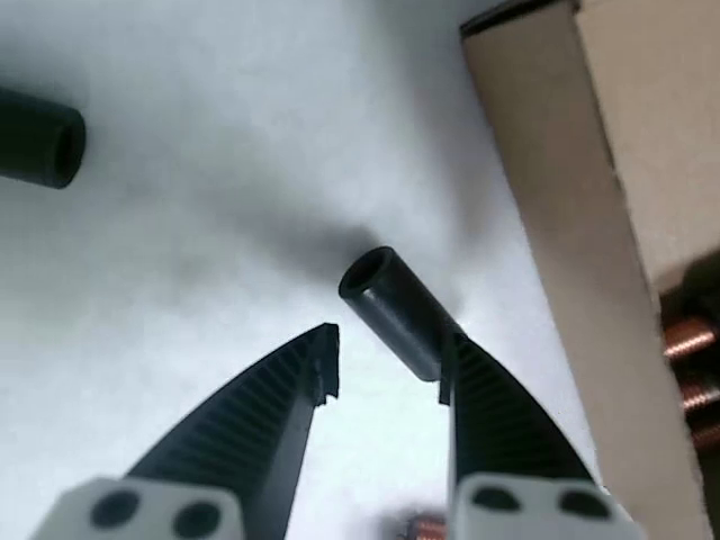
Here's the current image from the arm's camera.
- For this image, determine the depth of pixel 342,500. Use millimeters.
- 160 mm
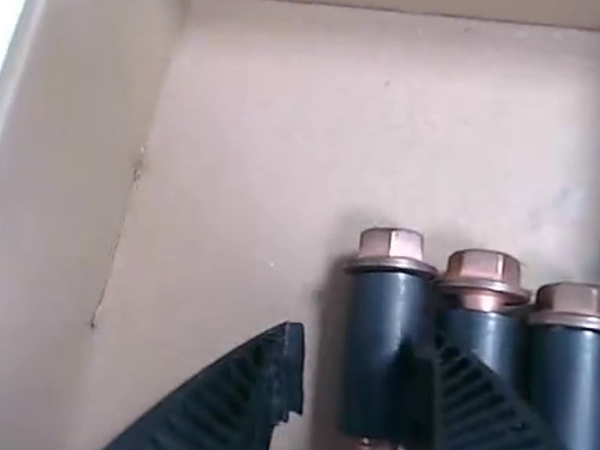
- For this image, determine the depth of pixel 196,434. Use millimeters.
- 97 mm
